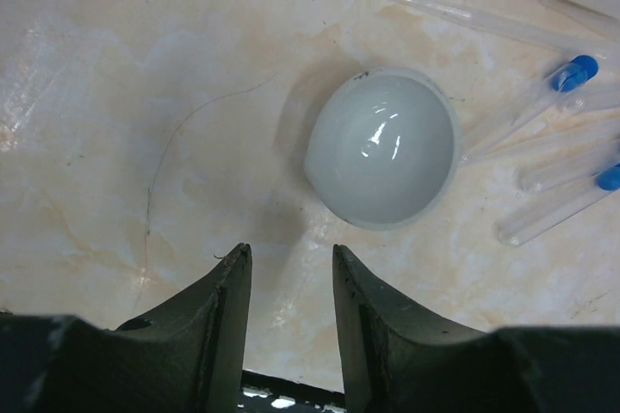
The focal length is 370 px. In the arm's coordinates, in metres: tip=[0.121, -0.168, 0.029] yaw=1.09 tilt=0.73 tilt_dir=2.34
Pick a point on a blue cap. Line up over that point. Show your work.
Blue cap: pixel (580, 70)
Spot straight below the gripper: (279, 241)
Gap right in the image ≈ 0.144 m
Gap up in the image ≈ 0.078 m
Image right, in the arm's axes = (cos(yaw), sin(yaw)) = (cos(1.09), sin(1.09)) = (0.462, 0.887)
Image up, in the arm's axes = (-sin(yaw), cos(yaw)) = (-0.887, 0.462)
Move = gap right × image right + gap up × image up = 0.144 × (0.462, 0.887) + 0.078 × (-0.887, 0.462) = (-0.003, 0.164) m
Target = tip + move = (0.121, -0.168) + (-0.003, 0.164) = (0.118, -0.004) m
Length of the move = √((-0.003)² + 0.164²) = 0.164 m
Already lined up (within 0.02 m)? 0.164 ≥ 0.02, so no
